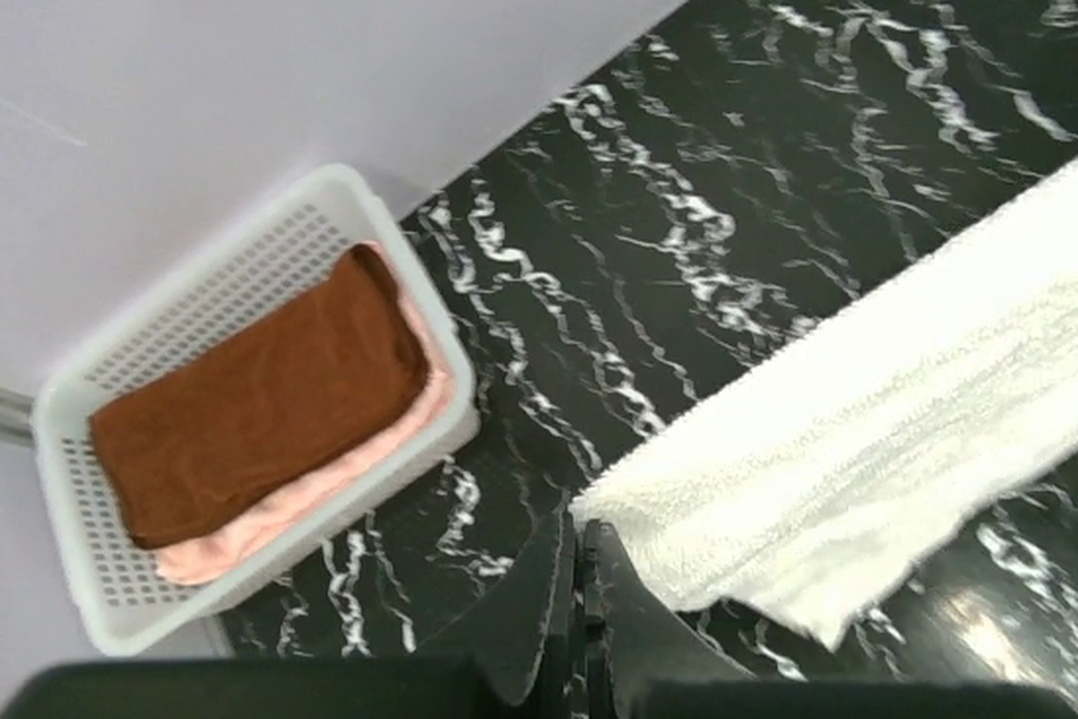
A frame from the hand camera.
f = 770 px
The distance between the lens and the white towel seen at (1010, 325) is 14 cm.
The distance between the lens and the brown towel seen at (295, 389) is 63 cm.
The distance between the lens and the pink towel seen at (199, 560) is 62 cm.
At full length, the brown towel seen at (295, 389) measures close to 28 cm.
